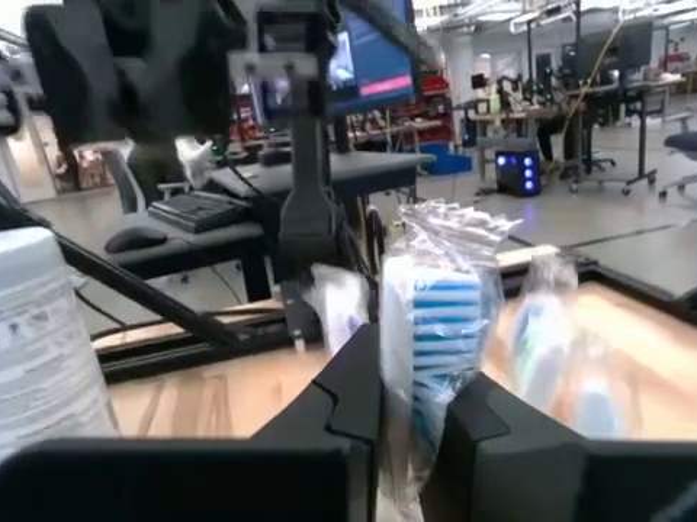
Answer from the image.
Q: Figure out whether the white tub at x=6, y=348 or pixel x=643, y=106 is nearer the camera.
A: white tub at x=6, y=348
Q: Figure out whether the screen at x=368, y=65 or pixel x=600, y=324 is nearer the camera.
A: pixel x=600, y=324
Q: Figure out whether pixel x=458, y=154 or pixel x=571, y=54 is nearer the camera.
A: pixel x=571, y=54
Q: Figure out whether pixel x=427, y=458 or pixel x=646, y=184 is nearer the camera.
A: pixel x=427, y=458
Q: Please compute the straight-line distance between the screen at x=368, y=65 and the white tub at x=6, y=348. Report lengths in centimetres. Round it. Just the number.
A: 81
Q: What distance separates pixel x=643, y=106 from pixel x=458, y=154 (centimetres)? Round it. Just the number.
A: 212
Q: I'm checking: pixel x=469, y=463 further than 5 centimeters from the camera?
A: Yes
